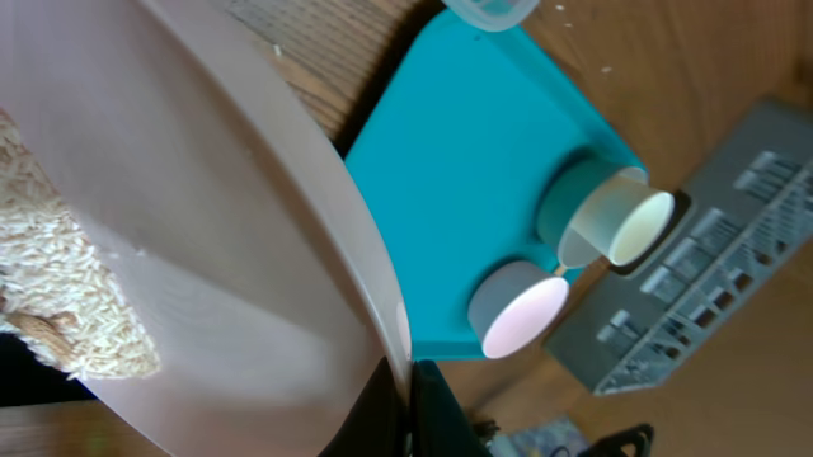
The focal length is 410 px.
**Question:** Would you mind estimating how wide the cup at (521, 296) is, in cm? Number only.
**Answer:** 9.9

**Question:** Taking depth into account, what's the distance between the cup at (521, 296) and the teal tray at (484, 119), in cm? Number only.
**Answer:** 19.4

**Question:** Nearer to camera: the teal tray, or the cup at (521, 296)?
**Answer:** teal tray

